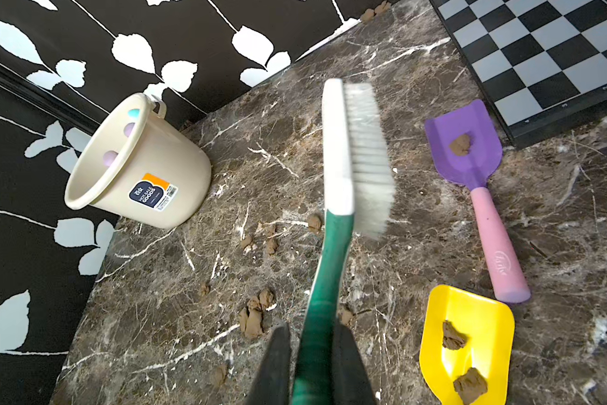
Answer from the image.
In the wrist camera image, does the gripper need to move up or down to point straight at the brush at pixel x=357, y=174? Return JSON.
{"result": "up"}
Does the end effector have to travel left to line up with the brush at pixel x=357, y=174? Return JSON.
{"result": false}
Depth reading at the purple trowel at pixel x=468, y=168 (cm)? Return JSON.
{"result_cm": 33.5}
